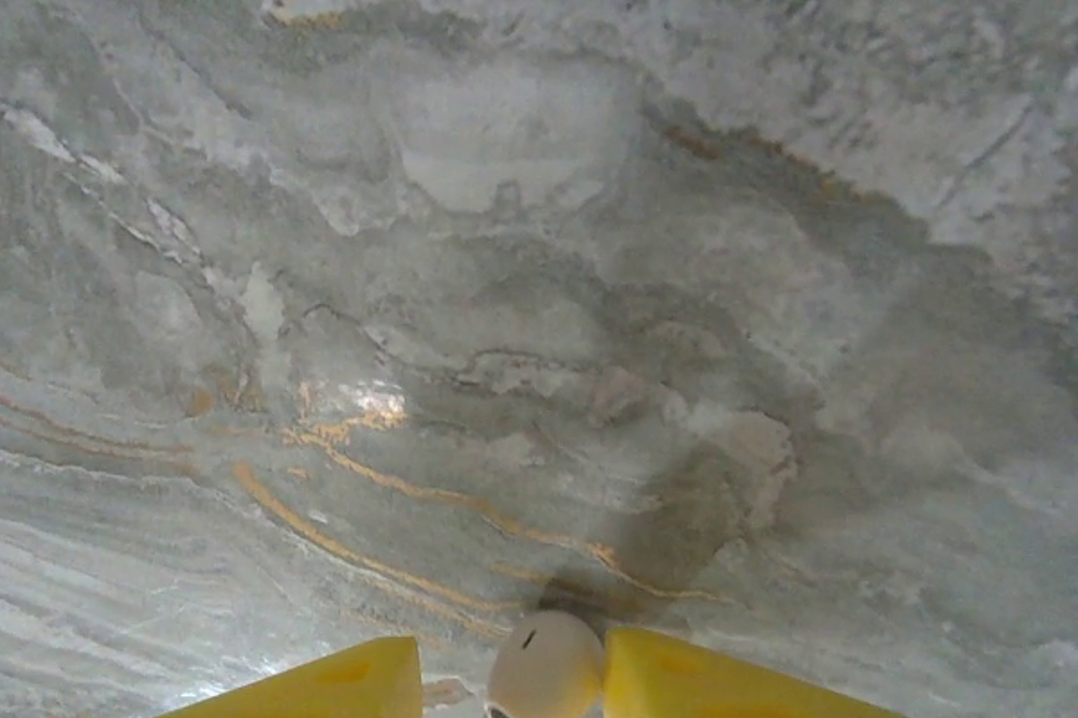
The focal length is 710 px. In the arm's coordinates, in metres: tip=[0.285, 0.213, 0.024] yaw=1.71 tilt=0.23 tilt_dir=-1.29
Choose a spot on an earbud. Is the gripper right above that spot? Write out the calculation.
Earbud: pixel (539, 679)
Spot straight below the gripper: (512, 666)
Gap right in the image ≈ 0.003 m
Gap up in the image ≈ 0.000 m
Image right, in the arm's axes = (cos(yaw), sin(yaw)) = (cos(1.71), sin(1.71)) = (-0.139, 0.990)
Image up, in the arm's axes = (-sin(yaw), cos(yaw)) = (-0.990, -0.139)
Move = gap right × image right + gap up × image up = 0.003 × (-0.139, 0.990) + 0.000 × (-0.990, -0.139) = (0.000, 0.003) m
Goal = tip + move = (0.285, 0.213) + (0.000, 0.003) = (0.285, 0.216) m
Distance to move = √(0.000² + 0.003²) = 0.003 m
Lined up (within 0.02 m)? 0.003 < 0.02, so yes
